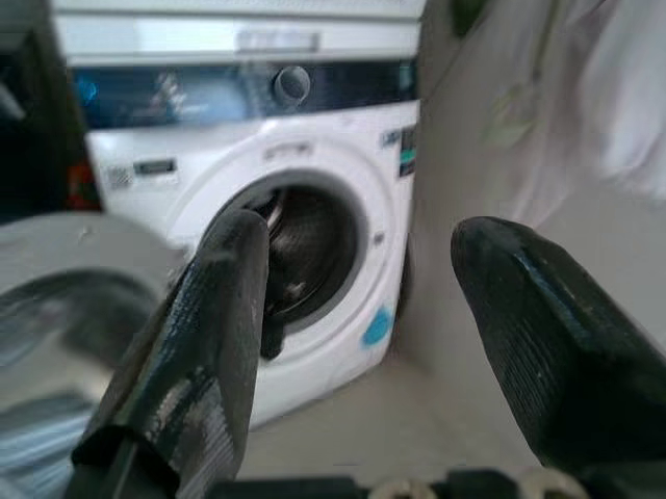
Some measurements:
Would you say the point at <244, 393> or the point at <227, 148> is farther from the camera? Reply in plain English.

Of the two, the point at <244, 393> and the point at <227, 148>, the farther is the point at <227, 148>.

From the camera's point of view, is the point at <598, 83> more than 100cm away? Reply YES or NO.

NO.

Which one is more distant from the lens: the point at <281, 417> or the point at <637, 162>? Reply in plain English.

Of the pair the point at <281, 417> and the point at <637, 162>, the one farther out is the point at <281, 417>.

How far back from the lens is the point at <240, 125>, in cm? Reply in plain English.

The depth at the point at <240, 125> is 60.5cm.

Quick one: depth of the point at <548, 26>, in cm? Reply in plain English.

The depth of the point at <548, 26> is 61.1cm.

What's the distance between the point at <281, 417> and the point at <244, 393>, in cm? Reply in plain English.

The distance from the point at <281, 417> to the point at <244, 393> is 99.4cm.

